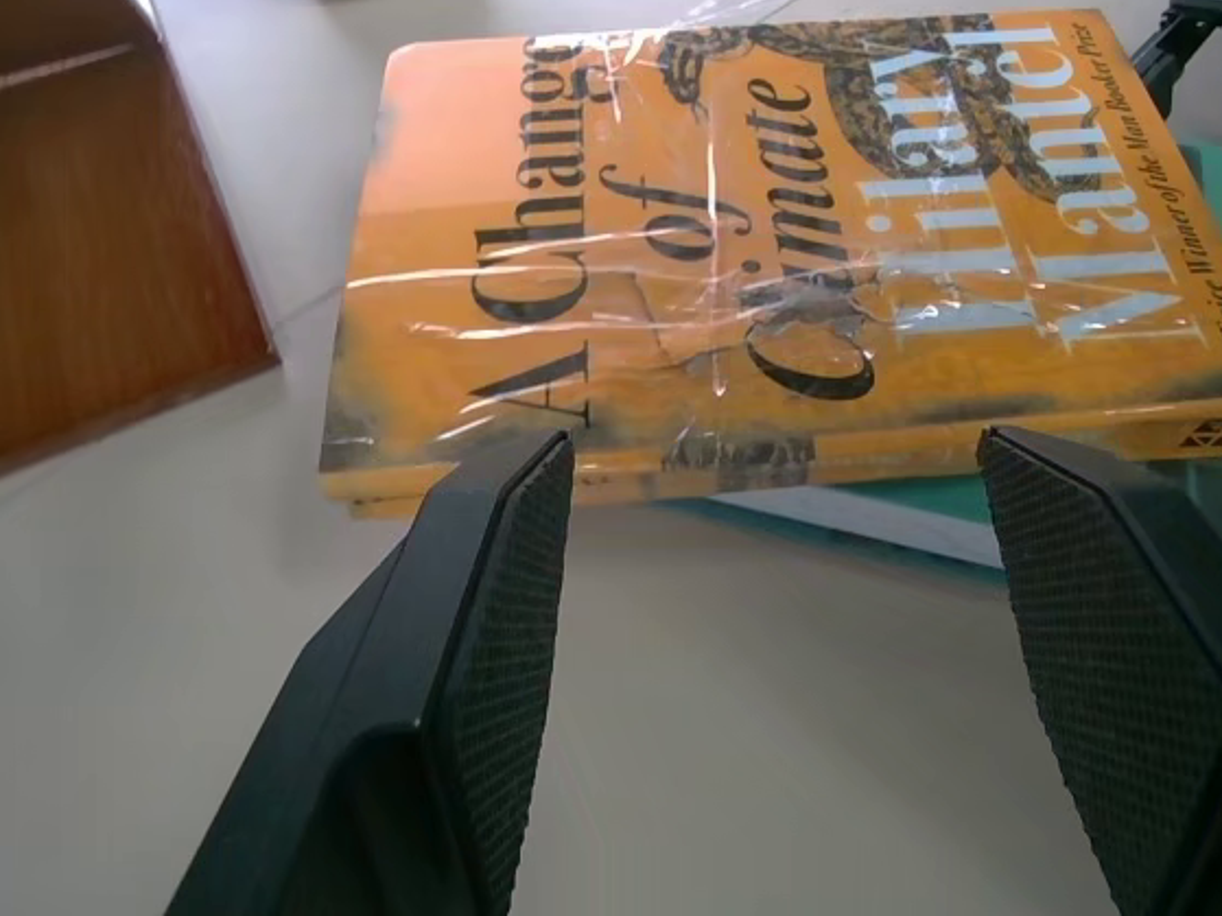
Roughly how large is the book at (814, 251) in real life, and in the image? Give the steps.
Actual size ~ 24.6 cm
Edge pixels: (346, 285), (1214, 223)
Apparent size = sqrt((1214 - 346)**2 + (285 - 223)**2) = 870 px
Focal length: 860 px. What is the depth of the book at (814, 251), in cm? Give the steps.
Distance = focal length * actual size / apparent size = 860 * 24.6 / 870 = 24.3 cm
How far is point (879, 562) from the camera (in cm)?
25.7
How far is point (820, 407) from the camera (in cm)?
21.3
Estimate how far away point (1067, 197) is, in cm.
24.9
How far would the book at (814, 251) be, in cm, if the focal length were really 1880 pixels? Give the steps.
Distance = focal length * actual size / apparent size = 1880 * 24.6 / 870 = 53.2 cm
